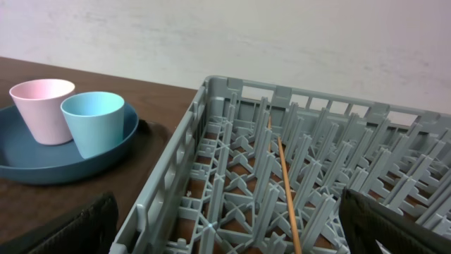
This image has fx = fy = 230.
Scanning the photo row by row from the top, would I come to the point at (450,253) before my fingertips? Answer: no
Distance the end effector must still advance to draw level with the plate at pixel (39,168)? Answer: 13.2 cm
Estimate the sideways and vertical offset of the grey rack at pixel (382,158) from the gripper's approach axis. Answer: right by 21.9 cm; down by 10.0 cm
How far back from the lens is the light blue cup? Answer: 33.6 cm
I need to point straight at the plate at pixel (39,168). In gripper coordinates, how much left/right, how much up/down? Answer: left by 20.1 cm; down by 7.3 cm
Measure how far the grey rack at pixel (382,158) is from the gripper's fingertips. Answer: 31.1 cm
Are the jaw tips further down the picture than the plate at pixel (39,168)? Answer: yes
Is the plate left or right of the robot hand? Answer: left
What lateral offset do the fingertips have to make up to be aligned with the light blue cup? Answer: left by 19.4 cm
